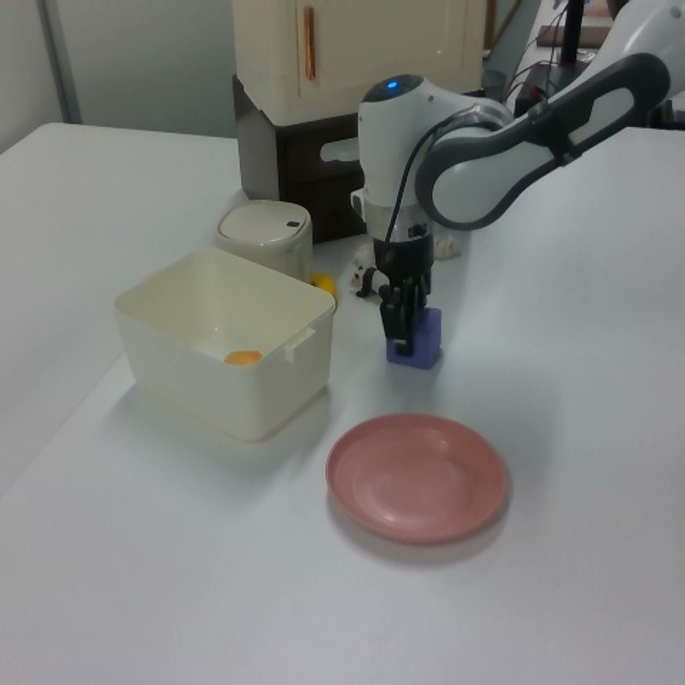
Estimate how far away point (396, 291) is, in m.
1.086
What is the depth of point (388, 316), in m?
1.079
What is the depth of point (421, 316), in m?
1.178
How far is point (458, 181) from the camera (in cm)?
87.8
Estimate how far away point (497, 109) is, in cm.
95.9
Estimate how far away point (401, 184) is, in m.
0.994
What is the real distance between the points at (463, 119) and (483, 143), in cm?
7.6
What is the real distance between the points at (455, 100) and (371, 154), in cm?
10.8
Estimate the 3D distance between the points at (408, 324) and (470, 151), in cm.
29.2
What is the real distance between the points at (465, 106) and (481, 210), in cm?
13.6
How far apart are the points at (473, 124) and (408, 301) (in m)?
0.259
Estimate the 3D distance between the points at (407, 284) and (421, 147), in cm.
18.4
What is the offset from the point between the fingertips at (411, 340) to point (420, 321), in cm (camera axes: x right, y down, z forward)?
1.4, -2.5, 1.2
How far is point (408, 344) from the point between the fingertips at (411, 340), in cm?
4.1
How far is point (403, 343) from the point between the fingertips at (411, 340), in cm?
5.0
